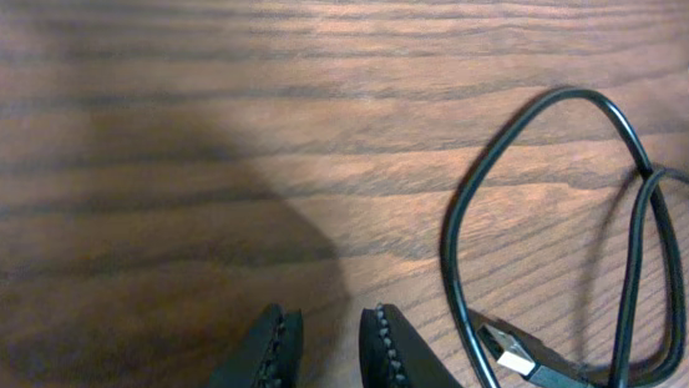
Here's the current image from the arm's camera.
Give me the difference in range between the spot at pixel x=556, y=194 and the spot at pixel x=61, y=298, the first being farther. A rough figure will do.
Answer: 3 in
distance from camera to the spot at pixel x=64, y=266? A rough figure will do.
Answer: 3 in
Tell me how far it is between the spot at pixel x=166, y=243 and the spot at pixel x=61, y=298. A rough figure will do.
Answer: 1 in
Any idea how far the spot at pixel x=64, y=266 is from the spot at pixel x=282, y=334? A rough figure will do.
Answer: 2 in
distance camera the spot at pixel x=150, y=51
A rough figure will do.
Answer: 4 in
Estimate the distance from the camera to the spot at pixel x=460, y=295. A rough figure will do.
Answer: 5 in
